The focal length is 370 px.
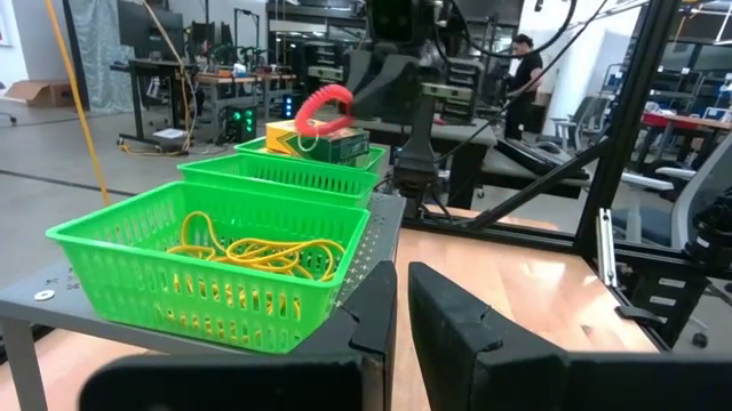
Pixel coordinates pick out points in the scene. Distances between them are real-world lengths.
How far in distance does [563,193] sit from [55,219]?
2.980 m

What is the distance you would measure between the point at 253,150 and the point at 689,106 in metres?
5.537

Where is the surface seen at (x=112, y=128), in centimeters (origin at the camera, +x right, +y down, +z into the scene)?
(-338.1, -107.0, 483.7)

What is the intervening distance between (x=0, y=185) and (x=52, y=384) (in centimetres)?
356.9

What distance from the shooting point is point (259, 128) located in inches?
230.82

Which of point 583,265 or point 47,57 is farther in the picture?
point 47,57

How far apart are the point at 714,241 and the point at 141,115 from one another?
5163mm

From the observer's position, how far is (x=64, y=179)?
10.038ft

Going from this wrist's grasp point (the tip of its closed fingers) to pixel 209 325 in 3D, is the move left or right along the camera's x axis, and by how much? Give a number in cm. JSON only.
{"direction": "left", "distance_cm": 9.6}

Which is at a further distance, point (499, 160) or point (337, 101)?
point (499, 160)

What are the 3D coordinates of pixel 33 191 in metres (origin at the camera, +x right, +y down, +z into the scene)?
(-2.557, -0.139, 2.794)

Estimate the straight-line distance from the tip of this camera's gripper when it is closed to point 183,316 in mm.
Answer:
148

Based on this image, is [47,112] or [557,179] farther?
[47,112]

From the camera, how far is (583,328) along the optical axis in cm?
51.9

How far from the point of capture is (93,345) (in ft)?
1.293

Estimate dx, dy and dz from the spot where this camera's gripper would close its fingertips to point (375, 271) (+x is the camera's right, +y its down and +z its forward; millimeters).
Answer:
(-8, -3, -11)

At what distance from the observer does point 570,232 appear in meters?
0.838

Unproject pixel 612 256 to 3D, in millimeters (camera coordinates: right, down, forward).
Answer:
(455, 88, 686)

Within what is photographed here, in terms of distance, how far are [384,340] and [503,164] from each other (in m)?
1.232

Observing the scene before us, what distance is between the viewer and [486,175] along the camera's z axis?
1162 millimetres

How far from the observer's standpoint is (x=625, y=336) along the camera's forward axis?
0.512 m

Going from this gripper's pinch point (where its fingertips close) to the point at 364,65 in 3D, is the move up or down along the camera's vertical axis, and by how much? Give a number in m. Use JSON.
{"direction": "up", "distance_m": 0.151}

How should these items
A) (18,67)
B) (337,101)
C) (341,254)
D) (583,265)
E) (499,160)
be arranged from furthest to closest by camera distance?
(18,67) → (499,160) → (583,265) → (337,101) → (341,254)

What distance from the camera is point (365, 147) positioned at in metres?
0.436

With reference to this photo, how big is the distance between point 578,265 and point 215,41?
18.064 ft

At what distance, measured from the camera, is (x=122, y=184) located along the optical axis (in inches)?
125.22

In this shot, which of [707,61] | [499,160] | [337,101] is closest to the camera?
[337,101]
